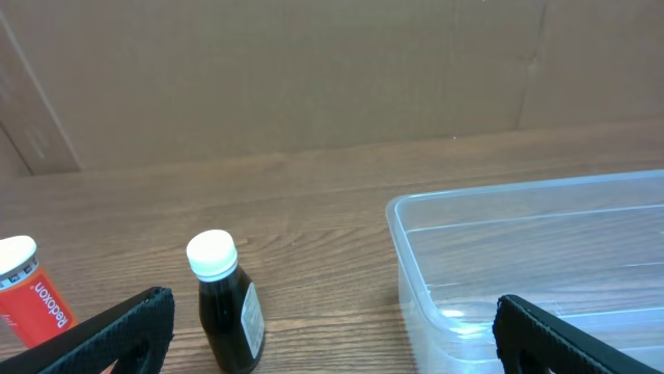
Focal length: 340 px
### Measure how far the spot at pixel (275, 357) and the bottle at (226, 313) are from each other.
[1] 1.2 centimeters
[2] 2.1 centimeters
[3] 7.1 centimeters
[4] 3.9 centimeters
[3]

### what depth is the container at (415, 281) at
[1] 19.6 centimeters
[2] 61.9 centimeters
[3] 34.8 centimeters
[1]

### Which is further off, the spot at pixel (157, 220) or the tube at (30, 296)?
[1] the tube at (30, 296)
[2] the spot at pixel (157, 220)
[2]

